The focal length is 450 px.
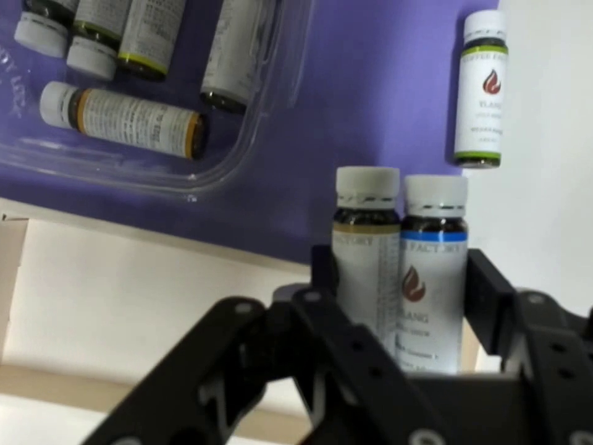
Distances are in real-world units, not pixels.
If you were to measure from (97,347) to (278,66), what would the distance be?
0.178m

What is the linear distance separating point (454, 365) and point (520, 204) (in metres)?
0.138

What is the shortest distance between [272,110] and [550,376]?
0.193 metres

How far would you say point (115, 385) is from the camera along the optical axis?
249 millimetres

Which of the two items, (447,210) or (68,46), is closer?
(447,210)

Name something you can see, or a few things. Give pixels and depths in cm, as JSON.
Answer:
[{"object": "blue-banded bottle", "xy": [432, 283], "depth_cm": 14.8}, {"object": "brown-banded bottle", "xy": [365, 259], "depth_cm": 15.2}]

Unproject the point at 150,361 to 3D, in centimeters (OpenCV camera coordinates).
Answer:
(-7.9, 7.6, 24.9)

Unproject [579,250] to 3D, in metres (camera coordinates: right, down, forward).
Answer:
(0.163, 0.016, 0.254)

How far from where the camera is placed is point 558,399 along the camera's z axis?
0.078 meters

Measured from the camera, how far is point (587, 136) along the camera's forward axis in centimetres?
25.3

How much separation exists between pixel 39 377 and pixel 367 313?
0.628ft

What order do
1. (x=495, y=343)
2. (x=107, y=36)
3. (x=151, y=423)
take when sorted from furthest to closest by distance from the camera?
(x=107, y=36)
(x=495, y=343)
(x=151, y=423)

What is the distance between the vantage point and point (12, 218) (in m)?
0.229

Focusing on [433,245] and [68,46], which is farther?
[68,46]

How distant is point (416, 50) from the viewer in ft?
0.814

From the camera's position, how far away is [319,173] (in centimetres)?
24.9

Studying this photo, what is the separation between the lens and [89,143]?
24.1 cm

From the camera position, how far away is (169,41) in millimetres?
231
